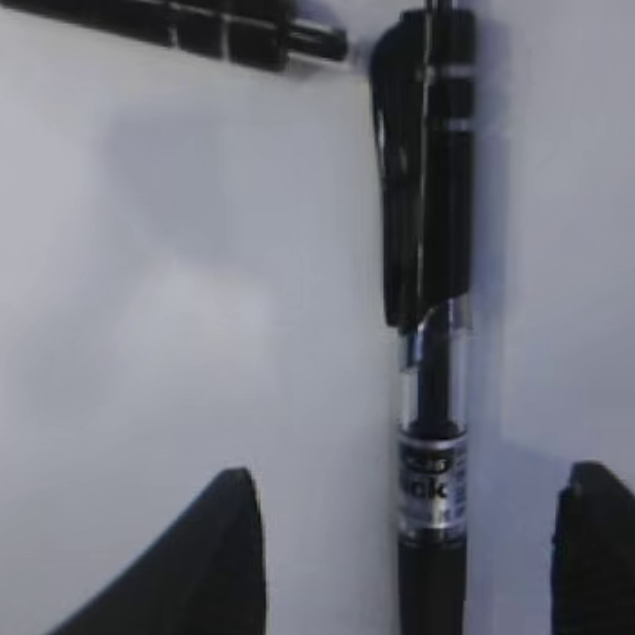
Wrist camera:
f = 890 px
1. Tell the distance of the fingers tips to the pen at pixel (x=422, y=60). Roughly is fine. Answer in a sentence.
That's about 6 centimetres.
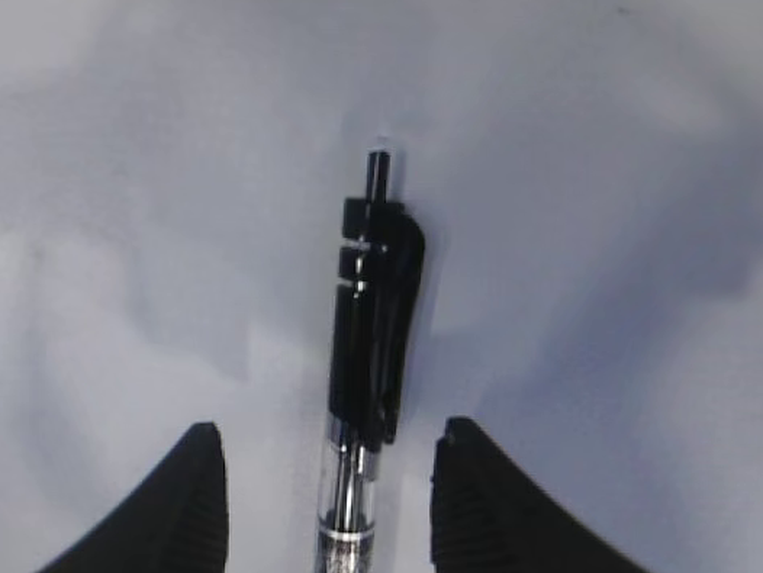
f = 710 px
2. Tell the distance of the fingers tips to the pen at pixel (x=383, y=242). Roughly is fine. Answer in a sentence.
That's about 4 centimetres.
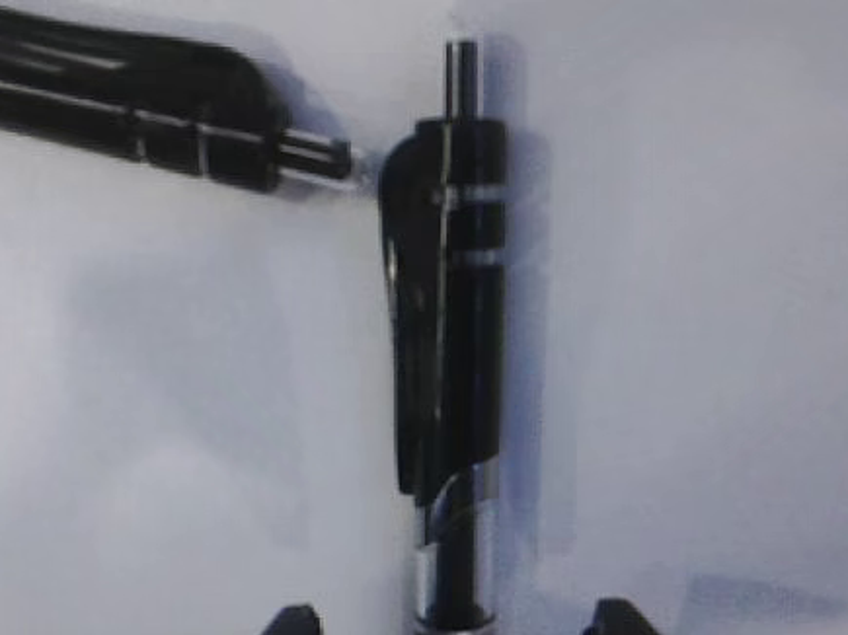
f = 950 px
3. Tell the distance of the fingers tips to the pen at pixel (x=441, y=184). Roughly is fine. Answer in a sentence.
That's about 6 centimetres.
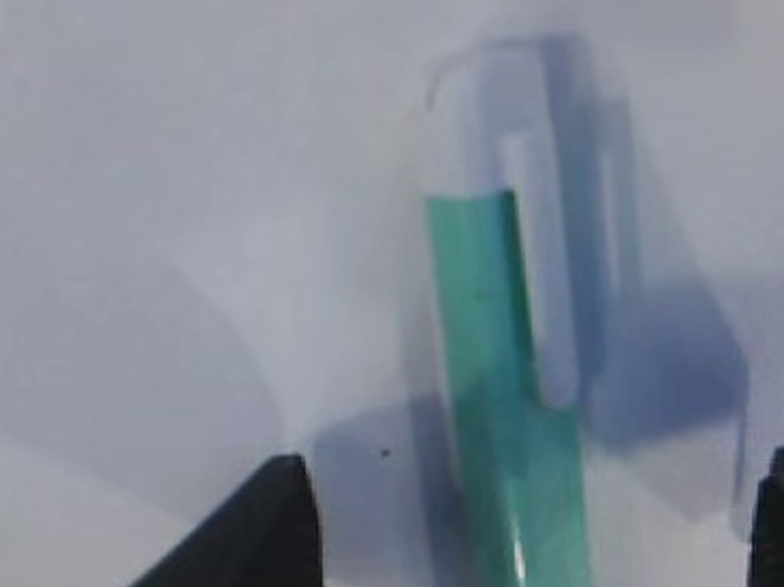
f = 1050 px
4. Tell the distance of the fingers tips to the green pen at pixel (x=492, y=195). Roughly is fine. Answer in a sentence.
That's about 4 centimetres.
